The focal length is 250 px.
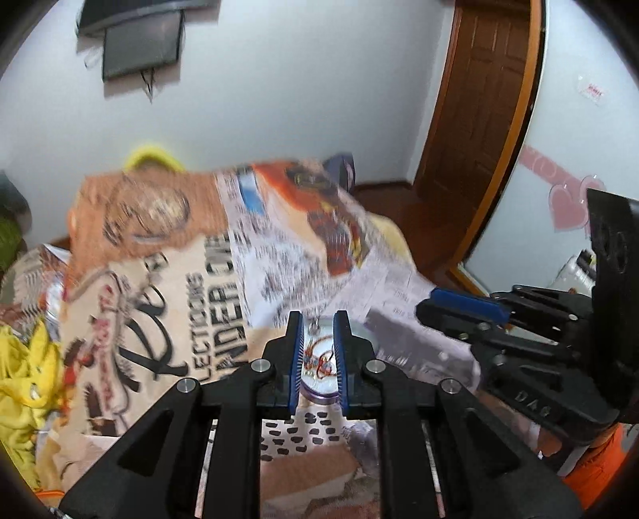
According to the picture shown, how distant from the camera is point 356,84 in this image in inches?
50.41

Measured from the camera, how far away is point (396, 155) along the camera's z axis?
1.888 m

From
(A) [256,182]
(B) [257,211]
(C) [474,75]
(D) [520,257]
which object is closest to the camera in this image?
(B) [257,211]

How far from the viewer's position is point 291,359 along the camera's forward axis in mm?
85

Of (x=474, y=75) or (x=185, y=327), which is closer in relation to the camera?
(x=185, y=327)

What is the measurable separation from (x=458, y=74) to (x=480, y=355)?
6.976 feet

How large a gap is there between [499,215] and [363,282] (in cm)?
101.8

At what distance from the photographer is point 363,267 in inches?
16.30

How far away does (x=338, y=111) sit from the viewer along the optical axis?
1374 millimetres

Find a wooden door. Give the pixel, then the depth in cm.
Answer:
(479, 119), 130.1 cm

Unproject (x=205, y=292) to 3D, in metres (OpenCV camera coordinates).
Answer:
(-0.152, 0.047, 0.301)

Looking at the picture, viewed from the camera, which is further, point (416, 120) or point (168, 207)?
point (416, 120)

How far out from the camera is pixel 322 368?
0.778 ft

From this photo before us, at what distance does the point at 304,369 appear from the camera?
0.236 meters

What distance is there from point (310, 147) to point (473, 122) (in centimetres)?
123.7

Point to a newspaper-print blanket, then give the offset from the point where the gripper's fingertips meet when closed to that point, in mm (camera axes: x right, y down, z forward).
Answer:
[191,303], offset (-167, 25, 154)

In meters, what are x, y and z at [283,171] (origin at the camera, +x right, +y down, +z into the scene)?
(-0.108, -0.254, 0.691)

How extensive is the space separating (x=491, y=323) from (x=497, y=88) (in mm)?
1911

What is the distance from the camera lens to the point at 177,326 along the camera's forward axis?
0.257m
